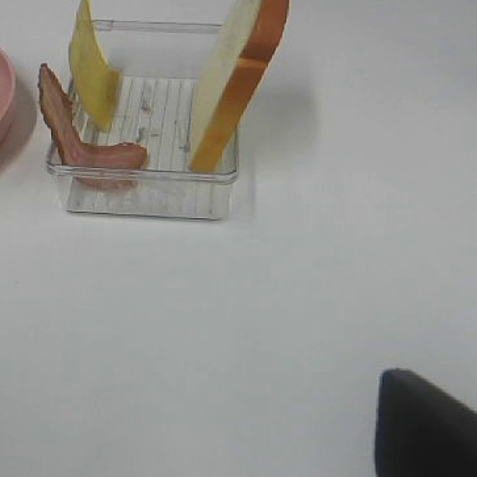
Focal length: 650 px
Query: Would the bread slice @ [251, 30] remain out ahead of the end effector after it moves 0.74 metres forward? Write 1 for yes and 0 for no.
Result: 0
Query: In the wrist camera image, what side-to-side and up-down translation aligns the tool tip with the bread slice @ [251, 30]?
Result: Right 0.062 metres, then up 0.054 metres
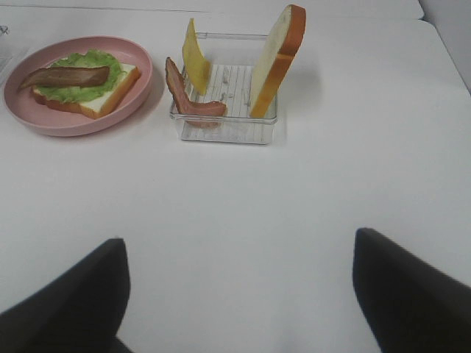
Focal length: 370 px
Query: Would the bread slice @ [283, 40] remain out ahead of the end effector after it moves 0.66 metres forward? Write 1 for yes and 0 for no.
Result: 0
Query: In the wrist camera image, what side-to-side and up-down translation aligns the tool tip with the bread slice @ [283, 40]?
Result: Right 0.063 metres, then up 0.052 metres
